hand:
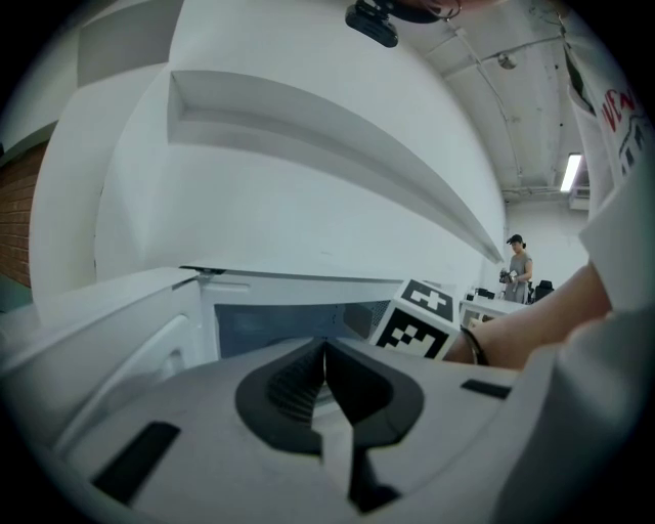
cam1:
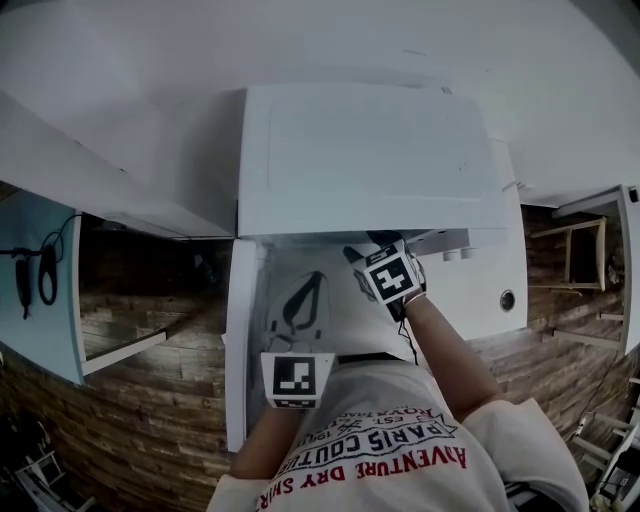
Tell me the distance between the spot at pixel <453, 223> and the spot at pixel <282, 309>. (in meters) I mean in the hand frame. 1.342 m
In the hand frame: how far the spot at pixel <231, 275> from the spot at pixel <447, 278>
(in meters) 1.374 m
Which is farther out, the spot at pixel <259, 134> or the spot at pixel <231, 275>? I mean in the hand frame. The spot at pixel <259, 134>
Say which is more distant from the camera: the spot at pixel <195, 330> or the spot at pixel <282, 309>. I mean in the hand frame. The spot at pixel <282, 309>
